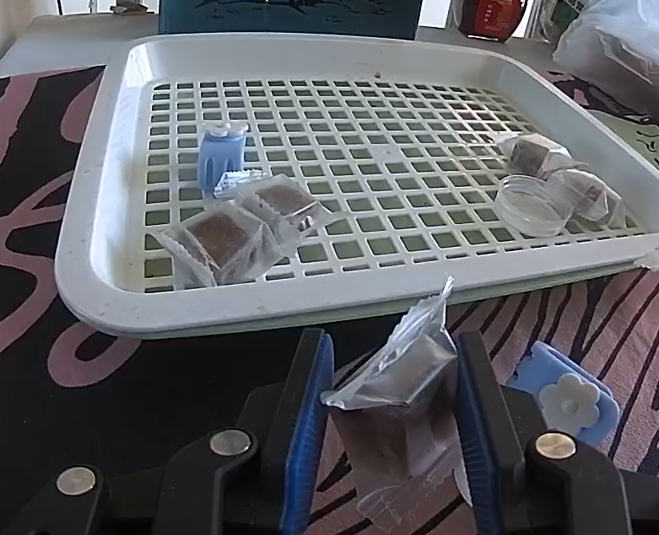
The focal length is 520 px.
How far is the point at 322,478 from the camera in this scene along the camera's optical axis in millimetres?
156

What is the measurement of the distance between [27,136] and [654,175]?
0.386 metres

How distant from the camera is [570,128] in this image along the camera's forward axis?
328mm

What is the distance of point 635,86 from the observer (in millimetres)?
431

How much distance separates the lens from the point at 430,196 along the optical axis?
261 millimetres

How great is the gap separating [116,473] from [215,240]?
0.090m

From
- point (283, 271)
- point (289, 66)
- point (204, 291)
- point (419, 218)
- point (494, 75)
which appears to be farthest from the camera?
point (494, 75)

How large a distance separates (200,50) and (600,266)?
286 millimetres

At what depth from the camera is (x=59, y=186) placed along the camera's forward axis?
9.56 inches

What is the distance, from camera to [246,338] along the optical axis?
19.4cm

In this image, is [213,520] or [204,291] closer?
[213,520]

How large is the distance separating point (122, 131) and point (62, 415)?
150 mm

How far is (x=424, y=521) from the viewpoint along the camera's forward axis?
14.7cm

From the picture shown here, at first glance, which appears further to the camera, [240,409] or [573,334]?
[573,334]

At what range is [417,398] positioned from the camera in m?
0.107

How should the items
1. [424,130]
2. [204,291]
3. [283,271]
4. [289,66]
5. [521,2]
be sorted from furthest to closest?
[521,2] > [289,66] > [424,130] > [283,271] > [204,291]

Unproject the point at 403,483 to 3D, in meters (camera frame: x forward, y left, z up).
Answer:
(0.118, -0.017, -0.053)

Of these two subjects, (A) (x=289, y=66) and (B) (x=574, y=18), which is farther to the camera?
(B) (x=574, y=18)

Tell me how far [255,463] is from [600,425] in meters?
0.129

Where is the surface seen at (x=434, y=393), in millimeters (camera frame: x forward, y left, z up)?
(110, -23, -28)

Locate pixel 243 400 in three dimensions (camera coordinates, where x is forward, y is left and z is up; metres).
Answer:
(0.174, 0.030, -0.046)

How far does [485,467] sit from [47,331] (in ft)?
0.548

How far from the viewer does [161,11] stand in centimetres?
40.4
